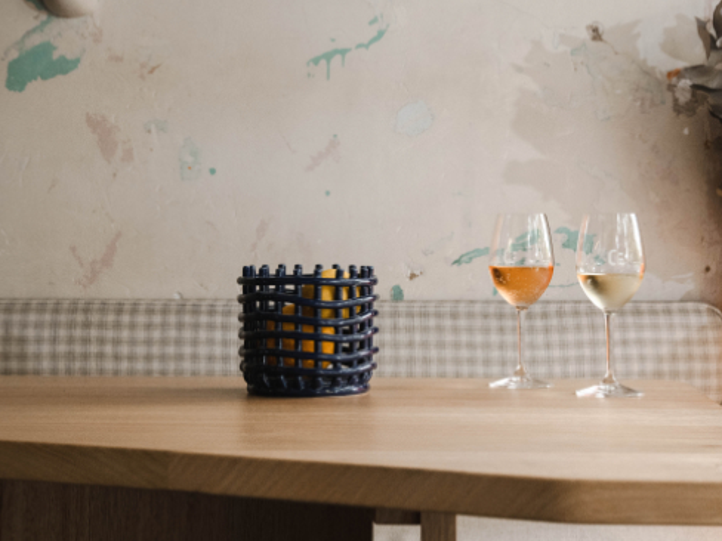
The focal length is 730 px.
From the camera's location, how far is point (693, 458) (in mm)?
585

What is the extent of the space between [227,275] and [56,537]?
116 cm

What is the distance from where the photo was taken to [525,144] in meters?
2.10

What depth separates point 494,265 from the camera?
1.02 meters

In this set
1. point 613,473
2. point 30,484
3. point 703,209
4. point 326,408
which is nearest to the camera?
point 613,473

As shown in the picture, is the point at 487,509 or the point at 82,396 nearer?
the point at 487,509

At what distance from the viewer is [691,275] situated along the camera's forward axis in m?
2.03

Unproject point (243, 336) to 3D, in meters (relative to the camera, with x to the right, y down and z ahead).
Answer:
(-0.16, 0.09, 0.98)

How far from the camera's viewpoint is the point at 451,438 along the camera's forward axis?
68 cm

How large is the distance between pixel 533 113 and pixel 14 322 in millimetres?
1587

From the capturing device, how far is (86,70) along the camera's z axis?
7.57 feet

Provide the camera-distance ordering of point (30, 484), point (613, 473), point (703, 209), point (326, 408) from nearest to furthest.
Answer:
point (613, 473) < point (326, 408) < point (30, 484) < point (703, 209)

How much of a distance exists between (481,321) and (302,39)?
100 cm

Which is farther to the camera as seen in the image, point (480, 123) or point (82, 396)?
point (480, 123)

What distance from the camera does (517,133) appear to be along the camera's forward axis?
211 centimetres

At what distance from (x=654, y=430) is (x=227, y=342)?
1449mm

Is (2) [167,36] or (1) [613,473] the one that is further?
(2) [167,36]

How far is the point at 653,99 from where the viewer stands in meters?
2.05

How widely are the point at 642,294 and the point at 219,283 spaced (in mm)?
1241

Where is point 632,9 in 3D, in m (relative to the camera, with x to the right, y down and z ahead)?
(0.78, -0.75, 2.07)

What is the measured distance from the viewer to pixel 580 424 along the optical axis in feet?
2.44

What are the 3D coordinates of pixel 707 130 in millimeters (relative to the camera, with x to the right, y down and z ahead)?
(983, -397, 2028)

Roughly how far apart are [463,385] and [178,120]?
4.90ft
